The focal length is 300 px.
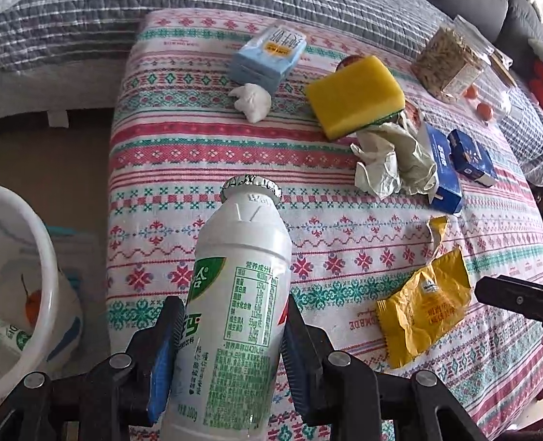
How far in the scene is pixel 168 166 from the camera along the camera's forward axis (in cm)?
23.0

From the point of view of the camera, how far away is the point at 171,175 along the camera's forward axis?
0.227 metres

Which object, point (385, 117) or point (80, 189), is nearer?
point (385, 117)

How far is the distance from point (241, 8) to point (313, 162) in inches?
12.16

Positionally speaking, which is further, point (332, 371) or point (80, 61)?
point (80, 61)

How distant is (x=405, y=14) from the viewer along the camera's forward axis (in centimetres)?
50.1

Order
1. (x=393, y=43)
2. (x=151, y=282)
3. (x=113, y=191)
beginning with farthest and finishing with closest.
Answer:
(x=393, y=43) > (x=113, y=191) > (x=151, y=282)

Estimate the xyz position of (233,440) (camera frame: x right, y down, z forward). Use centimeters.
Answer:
(-0.9, 6.9, 7.4)

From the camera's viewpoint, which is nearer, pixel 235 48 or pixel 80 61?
pixel 235 48

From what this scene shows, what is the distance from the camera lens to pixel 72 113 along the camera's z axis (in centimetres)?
49.1

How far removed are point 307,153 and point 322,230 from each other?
8.1 cm

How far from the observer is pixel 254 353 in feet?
0.290

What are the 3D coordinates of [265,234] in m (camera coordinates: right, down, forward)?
(-0.002, 0.005, 0.106)

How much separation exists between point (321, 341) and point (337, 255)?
161 millimetres

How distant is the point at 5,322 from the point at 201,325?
0.375m

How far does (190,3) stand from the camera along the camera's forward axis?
0.357 meters

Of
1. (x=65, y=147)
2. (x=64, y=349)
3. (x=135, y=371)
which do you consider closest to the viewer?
(x=135, y=371)

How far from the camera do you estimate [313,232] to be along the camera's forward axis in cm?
24.7

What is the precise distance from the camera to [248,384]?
0.084 m

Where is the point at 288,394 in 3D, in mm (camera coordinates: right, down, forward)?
(15, 120, 180)

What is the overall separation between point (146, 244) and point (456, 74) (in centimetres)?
54.7

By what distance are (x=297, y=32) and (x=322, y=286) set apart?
304 millimetres

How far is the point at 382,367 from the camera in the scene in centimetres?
21.2
